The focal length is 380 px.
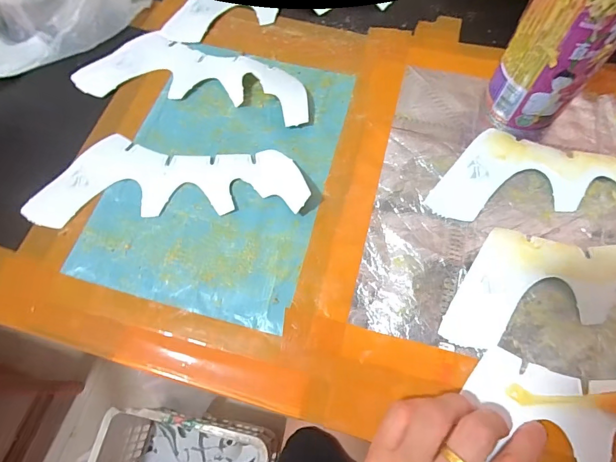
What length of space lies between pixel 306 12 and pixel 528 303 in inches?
13.06

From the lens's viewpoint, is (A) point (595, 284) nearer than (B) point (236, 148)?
Yes

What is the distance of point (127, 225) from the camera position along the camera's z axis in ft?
0.954

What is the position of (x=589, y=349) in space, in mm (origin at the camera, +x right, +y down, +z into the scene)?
(189, 80, 258)

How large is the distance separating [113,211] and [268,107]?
15.3 centimetres

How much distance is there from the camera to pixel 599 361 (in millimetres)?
256

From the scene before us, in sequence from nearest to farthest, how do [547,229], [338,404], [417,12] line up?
[338,404]
[547,229]
[417,12]

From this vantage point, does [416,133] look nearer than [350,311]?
No

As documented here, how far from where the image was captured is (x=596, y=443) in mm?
238

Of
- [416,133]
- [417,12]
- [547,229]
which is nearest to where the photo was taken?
[547,229]

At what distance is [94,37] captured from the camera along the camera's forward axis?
347 mm

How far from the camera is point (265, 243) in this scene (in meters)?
0.288

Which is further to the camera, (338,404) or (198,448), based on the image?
(198,448)

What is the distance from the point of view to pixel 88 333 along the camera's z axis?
0.258 meters

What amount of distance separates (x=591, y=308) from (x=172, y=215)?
30.9 centimetres

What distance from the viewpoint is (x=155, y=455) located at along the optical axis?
33.75 inches

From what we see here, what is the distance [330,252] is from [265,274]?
0.050 m

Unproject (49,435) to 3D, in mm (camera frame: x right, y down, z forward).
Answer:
(-611, 484, 908)

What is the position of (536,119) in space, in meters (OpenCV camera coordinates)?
(0.184, -0.090, 0.309)

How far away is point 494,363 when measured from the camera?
0.254 m

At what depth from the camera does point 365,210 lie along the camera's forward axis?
29.4 centimetres

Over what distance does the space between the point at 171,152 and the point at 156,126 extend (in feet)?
0.109

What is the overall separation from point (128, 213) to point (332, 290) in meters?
0.166
